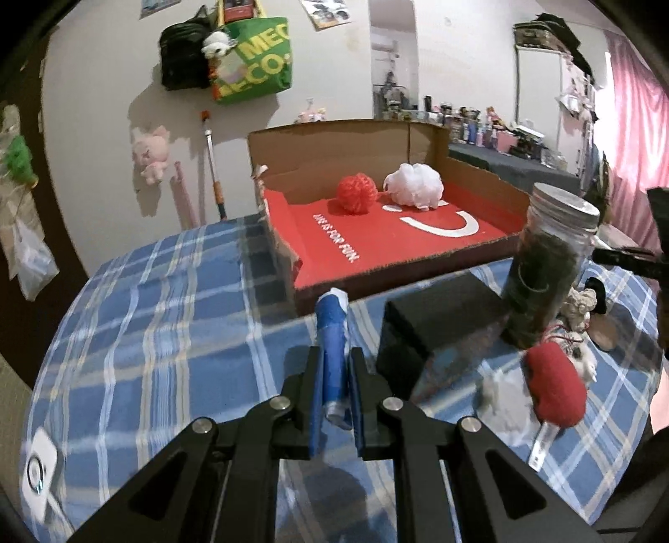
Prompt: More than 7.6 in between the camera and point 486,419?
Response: no

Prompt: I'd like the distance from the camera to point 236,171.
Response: roughly 41.5 in

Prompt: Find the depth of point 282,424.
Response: roughly 2.9 in

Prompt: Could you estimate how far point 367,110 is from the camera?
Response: roughly 42.5 in

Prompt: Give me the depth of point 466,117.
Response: roughly 44.0 in

